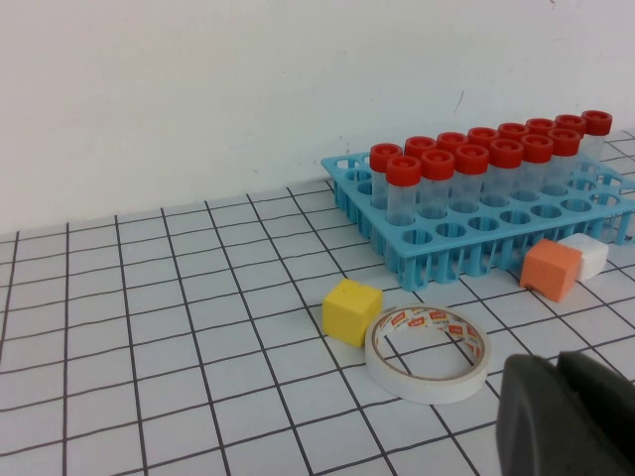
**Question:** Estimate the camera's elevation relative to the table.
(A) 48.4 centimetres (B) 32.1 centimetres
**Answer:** B

